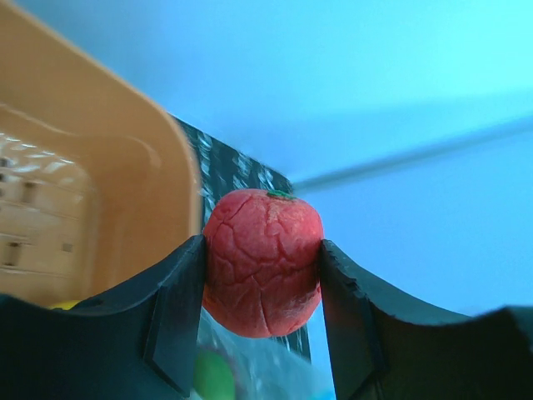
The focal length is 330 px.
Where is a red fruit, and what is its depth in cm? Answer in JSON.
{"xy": [263, 235], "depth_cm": 12.4}
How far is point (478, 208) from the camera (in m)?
0.78
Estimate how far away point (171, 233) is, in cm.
35.2
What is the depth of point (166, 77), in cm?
48.6
